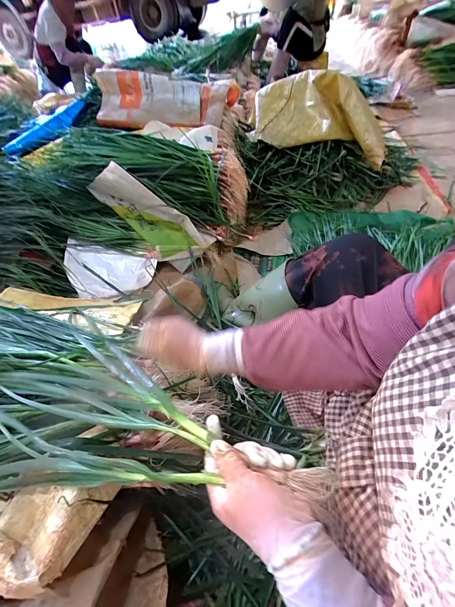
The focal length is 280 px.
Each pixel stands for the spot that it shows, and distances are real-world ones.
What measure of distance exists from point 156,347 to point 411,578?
0.31 m

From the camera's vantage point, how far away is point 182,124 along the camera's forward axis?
44.73 inches

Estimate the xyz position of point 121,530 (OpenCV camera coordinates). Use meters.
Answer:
(-0.131, 0.282, 0.351)

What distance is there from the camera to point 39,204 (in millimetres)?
864

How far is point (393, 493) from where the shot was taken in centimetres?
19.0

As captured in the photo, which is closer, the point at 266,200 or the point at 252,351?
the point at 252,351

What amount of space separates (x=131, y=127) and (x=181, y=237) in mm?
615

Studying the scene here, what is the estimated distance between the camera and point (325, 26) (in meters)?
1.73

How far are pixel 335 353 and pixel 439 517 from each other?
16.7 cm

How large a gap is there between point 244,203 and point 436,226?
0.66m

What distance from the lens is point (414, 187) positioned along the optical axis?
1155 mm

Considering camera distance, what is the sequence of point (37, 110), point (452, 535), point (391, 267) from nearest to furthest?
point (452, 535) → point (391, 267) → point (37, 110)

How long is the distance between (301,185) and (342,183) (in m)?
0.15

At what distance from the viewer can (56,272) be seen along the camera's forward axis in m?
0.90

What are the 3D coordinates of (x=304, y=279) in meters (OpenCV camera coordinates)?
(0.145, -0.046, 0.530)

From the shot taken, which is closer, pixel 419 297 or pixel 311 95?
pixel 419 297

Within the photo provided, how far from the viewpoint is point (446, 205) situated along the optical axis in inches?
44.25

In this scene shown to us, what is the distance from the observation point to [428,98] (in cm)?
146.1

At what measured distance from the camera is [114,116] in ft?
3.77

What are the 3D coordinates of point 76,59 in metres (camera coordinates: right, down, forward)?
(-1.078, -1.740, 2.017)

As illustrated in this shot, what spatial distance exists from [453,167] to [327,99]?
26.30 inches

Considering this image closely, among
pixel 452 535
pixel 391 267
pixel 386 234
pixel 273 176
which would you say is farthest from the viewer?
pixel 273 176

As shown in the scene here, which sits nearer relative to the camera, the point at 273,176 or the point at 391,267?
the point at 391,267
